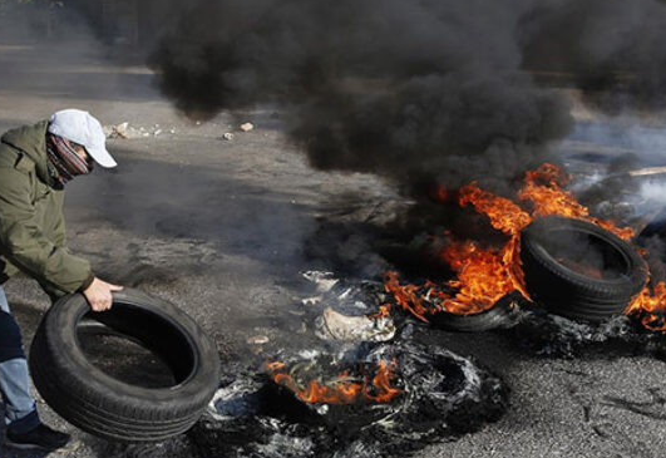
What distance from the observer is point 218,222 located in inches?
355

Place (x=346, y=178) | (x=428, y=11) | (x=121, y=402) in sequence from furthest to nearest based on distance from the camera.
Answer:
(x=346, y=178) > (x=428, y=11) > (x=121, y=402)

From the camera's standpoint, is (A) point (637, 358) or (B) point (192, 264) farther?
(B) point (192, 264)

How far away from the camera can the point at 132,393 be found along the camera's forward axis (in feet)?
11.3

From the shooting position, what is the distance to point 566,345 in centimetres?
591

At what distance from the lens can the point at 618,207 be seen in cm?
895

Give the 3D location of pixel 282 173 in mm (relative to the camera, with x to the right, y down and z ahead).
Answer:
(-776, -849, 11584)

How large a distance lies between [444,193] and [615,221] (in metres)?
1.92

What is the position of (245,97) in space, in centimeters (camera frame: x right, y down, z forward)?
(-104, -156, 892)

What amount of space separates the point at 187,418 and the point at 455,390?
2117mm

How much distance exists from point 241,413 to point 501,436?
63.7 inches

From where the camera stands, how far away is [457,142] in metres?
7.72

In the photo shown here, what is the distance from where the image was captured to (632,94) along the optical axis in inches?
453

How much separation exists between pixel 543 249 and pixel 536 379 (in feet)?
4.59

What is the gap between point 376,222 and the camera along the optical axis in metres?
8.94

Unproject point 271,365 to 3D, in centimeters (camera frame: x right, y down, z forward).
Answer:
(-43, 97, 523)

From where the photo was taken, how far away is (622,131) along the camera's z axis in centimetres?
1560

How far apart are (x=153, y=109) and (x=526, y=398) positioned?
48.1 feet

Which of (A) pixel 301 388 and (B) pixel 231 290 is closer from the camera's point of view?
(A) pixel 301 388

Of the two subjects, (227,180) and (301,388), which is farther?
(227,180)

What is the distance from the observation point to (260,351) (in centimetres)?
556

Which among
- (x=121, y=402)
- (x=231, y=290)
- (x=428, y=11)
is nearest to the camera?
(x=121, y=402)

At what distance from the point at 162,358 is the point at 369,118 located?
180 inches
